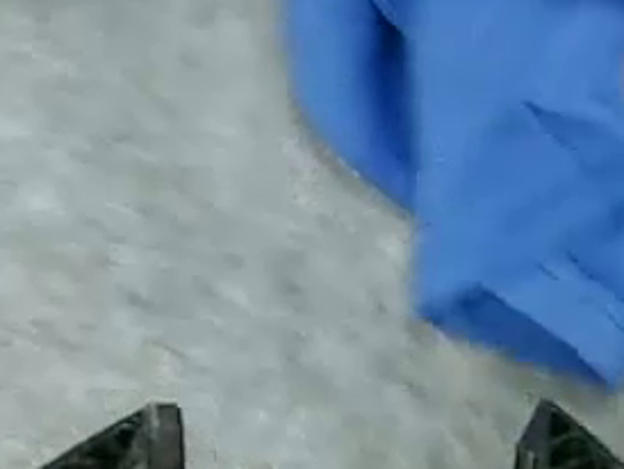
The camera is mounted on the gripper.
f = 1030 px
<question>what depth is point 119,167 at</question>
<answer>0.228 metres</answer>
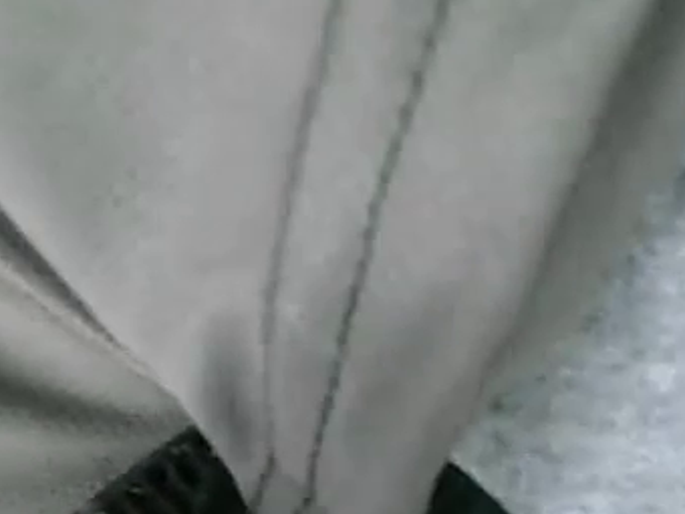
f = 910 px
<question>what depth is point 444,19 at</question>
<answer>0.081 metres</answer>
